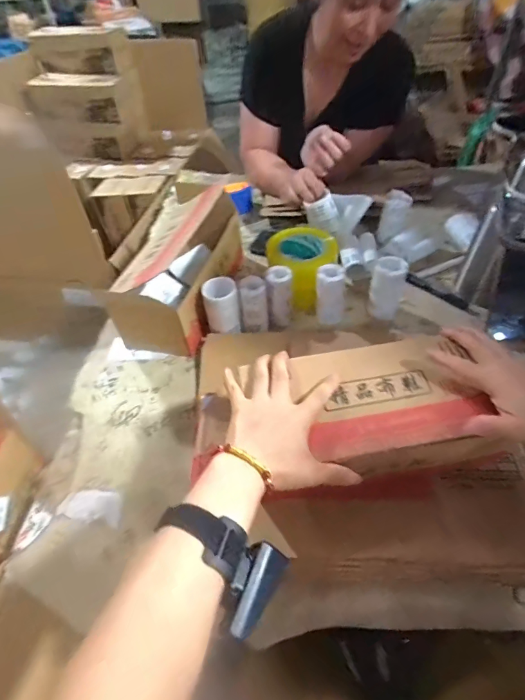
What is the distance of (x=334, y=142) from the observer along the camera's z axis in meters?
0.78

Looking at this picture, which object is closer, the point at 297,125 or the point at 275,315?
the point at 275,315

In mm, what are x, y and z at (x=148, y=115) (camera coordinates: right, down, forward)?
(-506, -1040, 1704)

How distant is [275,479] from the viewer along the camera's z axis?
1.155ft

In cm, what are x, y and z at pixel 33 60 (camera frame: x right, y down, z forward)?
(-83.4, -105.7, 140.1)

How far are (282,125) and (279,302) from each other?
658 millimetres

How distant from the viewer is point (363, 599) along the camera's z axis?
439mm

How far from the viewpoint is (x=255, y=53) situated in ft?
3.11

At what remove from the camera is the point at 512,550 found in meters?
0.44

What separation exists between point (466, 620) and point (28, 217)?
1247 millimetres

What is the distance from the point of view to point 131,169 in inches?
56.76

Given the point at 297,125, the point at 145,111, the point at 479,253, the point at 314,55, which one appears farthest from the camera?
the point at 145,111

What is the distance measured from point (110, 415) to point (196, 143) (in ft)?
4.65

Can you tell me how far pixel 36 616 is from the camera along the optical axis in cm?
46.5

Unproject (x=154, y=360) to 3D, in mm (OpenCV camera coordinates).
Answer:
(-185, 18, 658)

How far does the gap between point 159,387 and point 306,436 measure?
12.55 inches

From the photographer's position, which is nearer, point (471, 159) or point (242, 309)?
point (242, 309)

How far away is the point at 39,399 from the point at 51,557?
57.0 cm

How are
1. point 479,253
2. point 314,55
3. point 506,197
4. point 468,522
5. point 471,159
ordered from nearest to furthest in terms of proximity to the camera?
point 468,522, point 506,197, point 479,253, point 314,55, point 471,159

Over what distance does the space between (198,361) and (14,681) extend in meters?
0.44

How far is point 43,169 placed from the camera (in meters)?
1.00

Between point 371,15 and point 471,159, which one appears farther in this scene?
point 471,159

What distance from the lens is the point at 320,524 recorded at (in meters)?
0.45
